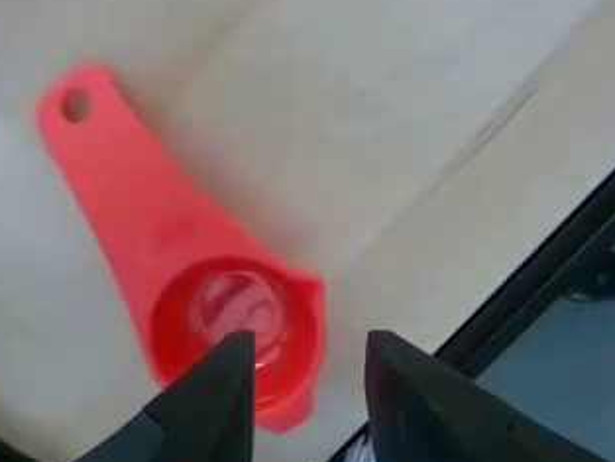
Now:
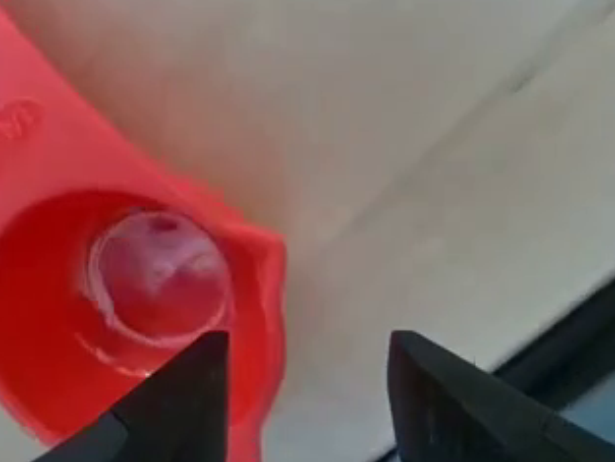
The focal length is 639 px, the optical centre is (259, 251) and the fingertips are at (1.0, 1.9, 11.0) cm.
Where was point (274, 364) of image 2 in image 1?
[319, 355]
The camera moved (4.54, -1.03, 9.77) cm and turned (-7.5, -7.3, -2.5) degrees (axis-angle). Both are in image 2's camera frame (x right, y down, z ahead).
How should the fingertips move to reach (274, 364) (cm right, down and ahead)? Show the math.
In image 1: (319, 355)
Lens distortion: small
Without the rotation = (319, 355) rotated by (7.5, 7.3, 2.5) degrees = (398, 276)
Disparity in x = 398 − 274 = 124 px
Pixels from centre = 398 − 259 = 139 px
Depth = (focal length × move right − pixels from centre × move ahead) / disparity = (639 × 4.54 − 139 × 9.77) / 124 = (2901.06 − 1358.03) / 124 = 1543.03 / 124 = 12.4 cm
Right of the camera = (x − centre x) × depth / focal length = (274 − 259) × 12.4 / 639 = 0.3 cm
Down from the camera = (y − centre y) × depth / focal length = (364 − 251) × 12.4 / 639 = 2.2 cm
From the fingertips = (right, down, depth) − fingertips = (0.3, 2.2, 12.4) − (1.0, 1.9, 11.0) = (-0.7, 0.3, 1.4) cm
Is that point where the fingertips would close? maybe
